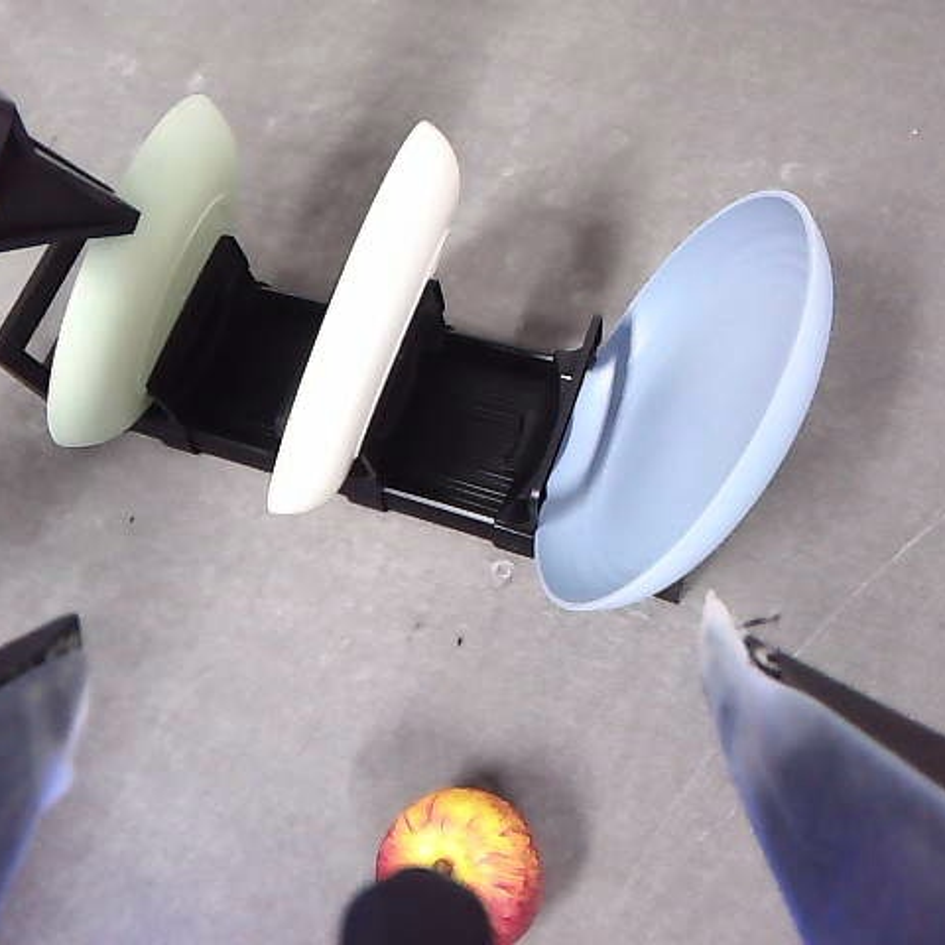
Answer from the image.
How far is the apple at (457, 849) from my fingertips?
3.7 cm

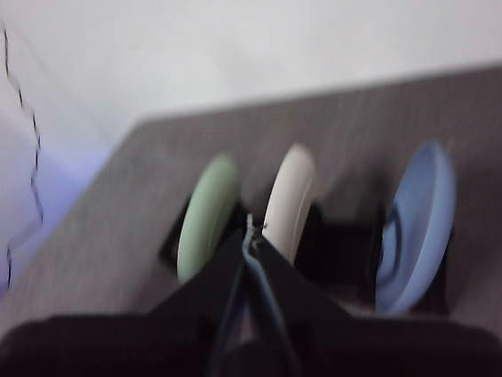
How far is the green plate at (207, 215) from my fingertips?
40.1 cm

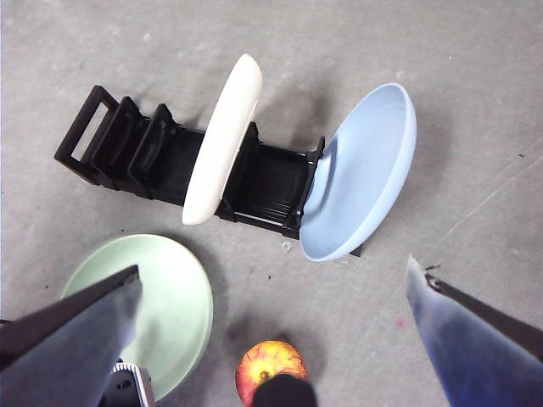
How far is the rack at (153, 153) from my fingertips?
44.3 cm

